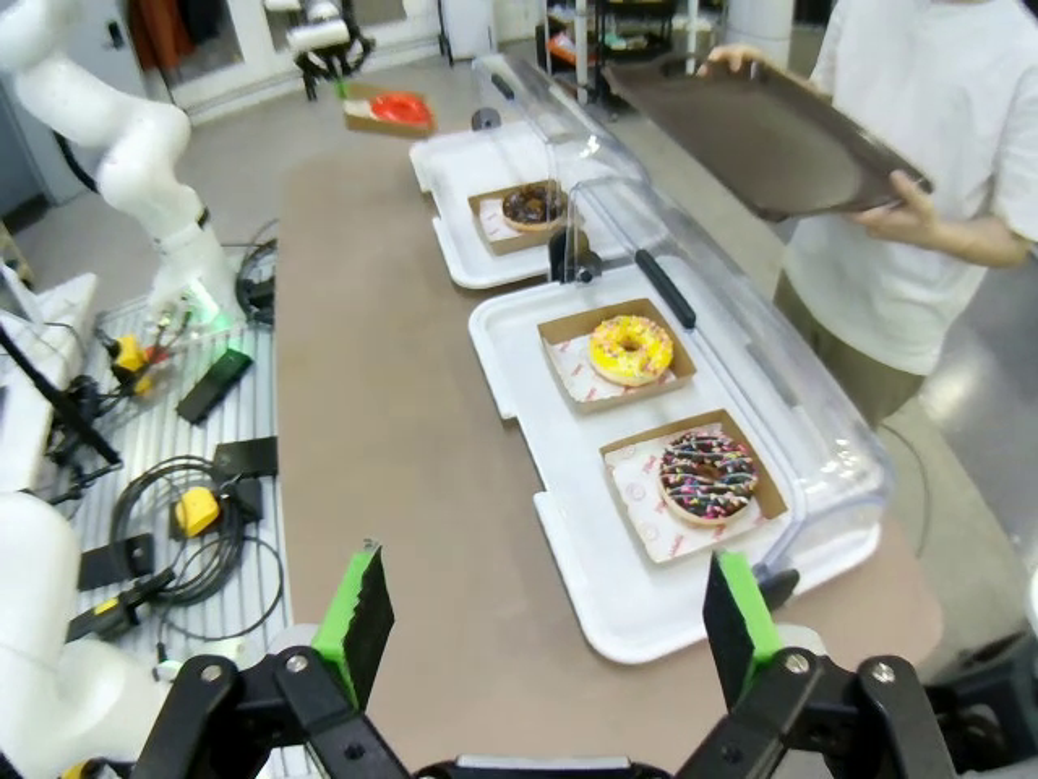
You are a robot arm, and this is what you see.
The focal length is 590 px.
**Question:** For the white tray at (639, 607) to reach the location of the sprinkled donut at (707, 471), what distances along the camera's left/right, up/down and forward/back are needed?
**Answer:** Right 2.8 in, then up 4.5 in, then forward 1.6 in

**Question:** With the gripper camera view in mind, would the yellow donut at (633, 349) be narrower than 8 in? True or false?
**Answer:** True

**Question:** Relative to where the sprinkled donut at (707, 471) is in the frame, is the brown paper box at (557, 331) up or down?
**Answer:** Up

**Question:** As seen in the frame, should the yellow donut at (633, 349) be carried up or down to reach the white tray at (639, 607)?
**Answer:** Down

